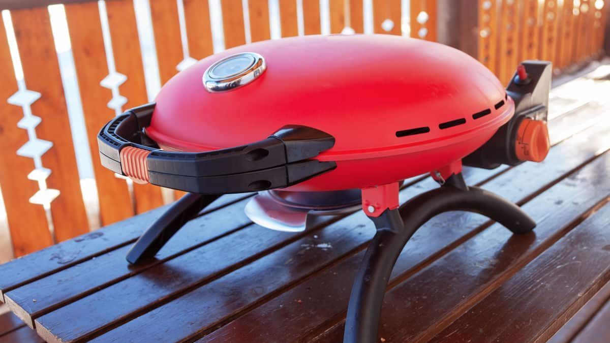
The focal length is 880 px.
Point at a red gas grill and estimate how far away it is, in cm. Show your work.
Pixel: (333, 142)
Opposite edges: (101, 148), (546, 132)
Apparent size = sqrt((546 - 101)**2 + (148 - 132)**2) = 445 px
Actual size ~ 57.0 cm
Depth = focal length * actual size / apparent size = 880 * 57.0 / 445 = 112.7 cm
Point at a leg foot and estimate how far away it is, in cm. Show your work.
Pixel: (168, 225)
Opposite edges: (128, 261), (218, 195)
Apparent size = sqrt((218 - 128)**2 + (261 - 195)**2) = 112 px
Actual size ~ 17.5 cm
Depth = focal length * actual size / apparent size = 880 * 17.5 / 112 = 137.5 cm
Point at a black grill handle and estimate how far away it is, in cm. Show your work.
Pixel: (216, 164)
Opposite edges: (99, 150), (335, 164)
Apparent size = sqrt((335 - 99)**2 + (164 - 150)**2) = 236 px
Actual size ~ 28.0 cm
Depth = focal length * actual size / apparent size = 880 * 28.0 / 236 = 104.4 cm
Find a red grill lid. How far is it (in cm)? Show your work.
Pixel: (337, 98)
Opposite edges: (156, 105), (503, 88)
Apparent size = sqrt((503 - 156)**2 + (105 - 88)**2) = 347 px
Actual size ~ 43.9 cm
Depth = focal length * actual size / apparent size = 880 * 43.9 / 347 = 111.3 cm
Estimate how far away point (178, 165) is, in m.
1.033
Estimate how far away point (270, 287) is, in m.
1.290
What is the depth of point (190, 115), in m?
1.138
